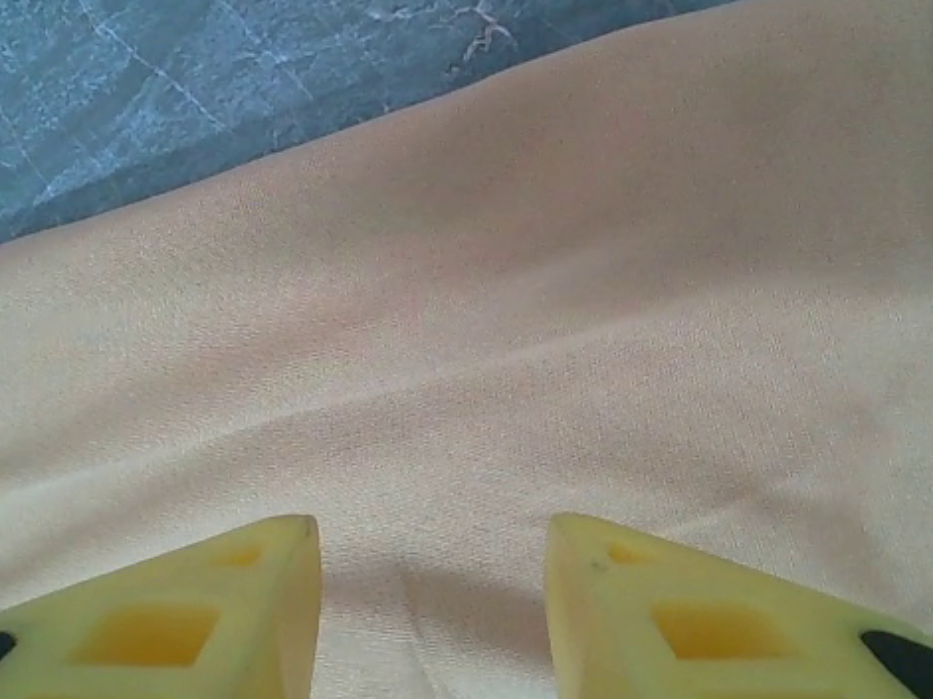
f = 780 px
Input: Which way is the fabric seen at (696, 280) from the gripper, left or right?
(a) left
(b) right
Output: (b) right
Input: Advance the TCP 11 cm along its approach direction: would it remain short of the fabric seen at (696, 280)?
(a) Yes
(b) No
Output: (b) No
